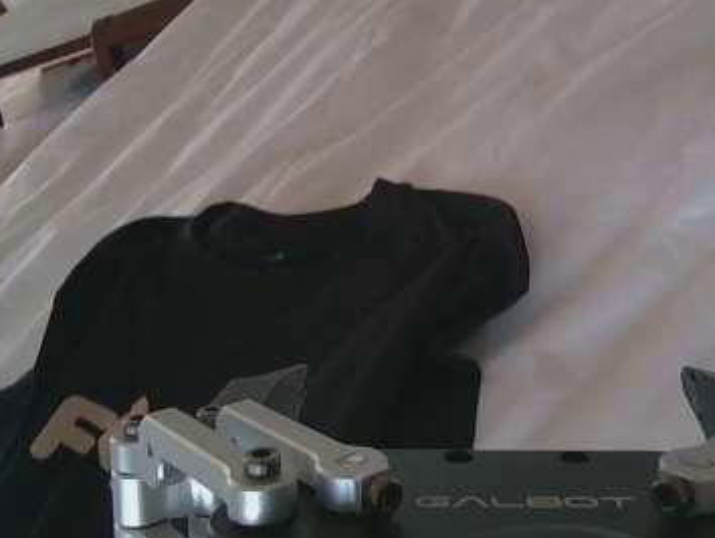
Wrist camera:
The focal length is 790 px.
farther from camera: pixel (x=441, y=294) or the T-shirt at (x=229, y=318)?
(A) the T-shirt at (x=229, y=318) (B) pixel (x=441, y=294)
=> A
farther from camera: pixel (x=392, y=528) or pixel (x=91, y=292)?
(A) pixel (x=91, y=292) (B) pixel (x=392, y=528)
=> A
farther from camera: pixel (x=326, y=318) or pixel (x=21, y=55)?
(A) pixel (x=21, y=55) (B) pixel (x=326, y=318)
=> A
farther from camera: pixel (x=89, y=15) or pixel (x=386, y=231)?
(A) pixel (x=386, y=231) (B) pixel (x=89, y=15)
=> B
